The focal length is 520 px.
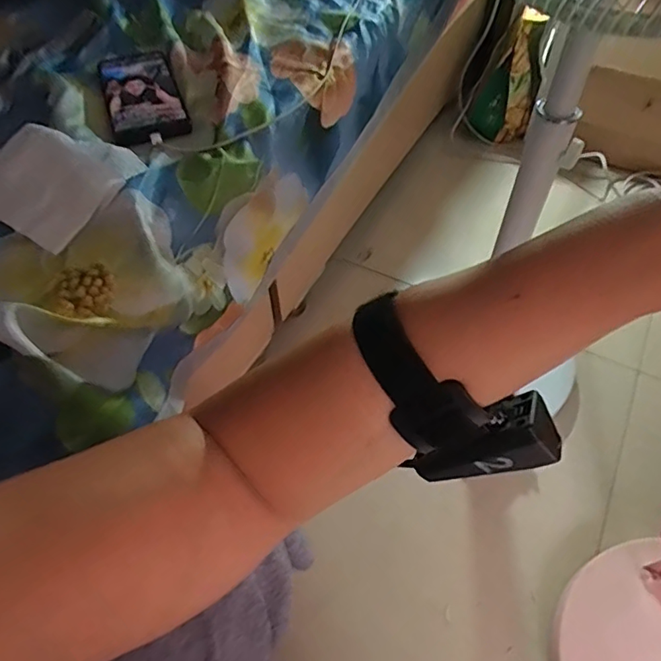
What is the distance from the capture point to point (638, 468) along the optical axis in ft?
2.62

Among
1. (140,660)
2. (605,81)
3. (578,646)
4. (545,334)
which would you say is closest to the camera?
(545,334)

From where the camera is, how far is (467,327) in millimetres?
204

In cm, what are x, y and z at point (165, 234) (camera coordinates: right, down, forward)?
(-14.6, -8.5, 45.8)

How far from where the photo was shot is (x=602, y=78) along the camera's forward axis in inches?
42.21

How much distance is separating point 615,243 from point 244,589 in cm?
25.8

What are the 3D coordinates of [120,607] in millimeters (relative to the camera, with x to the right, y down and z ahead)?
(-83, 110, 205)

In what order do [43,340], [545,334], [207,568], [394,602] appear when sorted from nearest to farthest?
[545,334]
[207,568]
[43,340]
[394,602]

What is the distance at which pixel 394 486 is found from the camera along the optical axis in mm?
777

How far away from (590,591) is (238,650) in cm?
53.1

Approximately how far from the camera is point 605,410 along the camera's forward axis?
855 mm

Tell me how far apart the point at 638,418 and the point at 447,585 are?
425mm

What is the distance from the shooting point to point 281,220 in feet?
2.00

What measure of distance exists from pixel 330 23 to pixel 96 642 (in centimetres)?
69.7

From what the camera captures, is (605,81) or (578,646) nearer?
(578,646)

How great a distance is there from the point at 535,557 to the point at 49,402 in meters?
0.65

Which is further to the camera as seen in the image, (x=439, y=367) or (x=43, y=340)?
(x=43, y=340)

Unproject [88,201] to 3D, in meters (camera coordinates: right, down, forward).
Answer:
(-0.206, -0.110, 0.442)

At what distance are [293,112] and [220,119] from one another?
7.8 centimetres

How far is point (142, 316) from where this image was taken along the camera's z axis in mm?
432

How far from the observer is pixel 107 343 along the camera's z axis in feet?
1.37

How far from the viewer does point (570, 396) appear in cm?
85.8

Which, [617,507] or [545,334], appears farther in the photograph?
[617,507]
